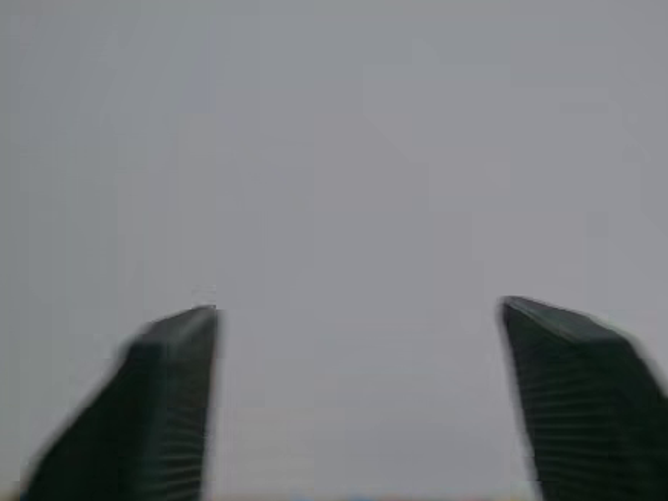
* **the spot at <575, 379> depth (cm):** 8
* **the spot at <164, 432> to the spot at <207, 359> straight line (cm):** 2
* **distance camera to the spot at <616, 382> (cm):** 7
